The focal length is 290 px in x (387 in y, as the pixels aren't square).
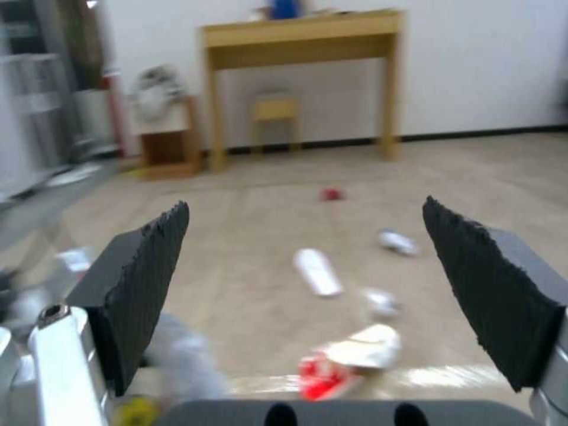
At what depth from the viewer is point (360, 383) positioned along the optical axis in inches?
29.44

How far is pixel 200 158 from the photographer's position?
2.299m

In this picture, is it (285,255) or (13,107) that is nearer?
(285,255)

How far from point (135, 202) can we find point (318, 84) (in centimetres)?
162.7

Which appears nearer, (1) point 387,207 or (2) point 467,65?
(1) point 387,207

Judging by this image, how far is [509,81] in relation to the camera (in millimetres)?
2457

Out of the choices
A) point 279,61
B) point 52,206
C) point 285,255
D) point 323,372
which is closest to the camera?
point 323,372

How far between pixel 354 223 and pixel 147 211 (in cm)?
123.7

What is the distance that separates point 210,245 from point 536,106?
2911 mm

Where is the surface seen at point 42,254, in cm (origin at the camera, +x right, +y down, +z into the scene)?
(-120.3, 15.8, 142.0)

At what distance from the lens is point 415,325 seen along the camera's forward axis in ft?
2.949

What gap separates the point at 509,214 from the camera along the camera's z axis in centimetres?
141.6

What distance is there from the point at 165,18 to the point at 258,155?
3.726 ft

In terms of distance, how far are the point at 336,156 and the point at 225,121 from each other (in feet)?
3.374

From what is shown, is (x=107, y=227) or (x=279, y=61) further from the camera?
(x=279, y=61)

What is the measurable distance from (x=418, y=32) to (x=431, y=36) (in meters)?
0.110

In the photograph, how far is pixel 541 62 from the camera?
242.0 centimetres

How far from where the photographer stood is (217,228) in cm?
152.4

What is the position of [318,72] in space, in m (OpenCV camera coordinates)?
(0.292, -0.908, 2.491)

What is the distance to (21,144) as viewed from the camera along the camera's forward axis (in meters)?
2.200

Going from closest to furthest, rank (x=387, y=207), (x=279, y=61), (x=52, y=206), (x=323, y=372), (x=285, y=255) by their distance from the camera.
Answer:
(x=323, y=372)
(x=285, y=255)
(x=387, y=207)
(x=52, y=206)
(x=279, y=61)

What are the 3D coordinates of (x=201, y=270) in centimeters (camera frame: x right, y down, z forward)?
(-35.6, 18.7, 122.7)

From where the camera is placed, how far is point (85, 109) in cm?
269.6
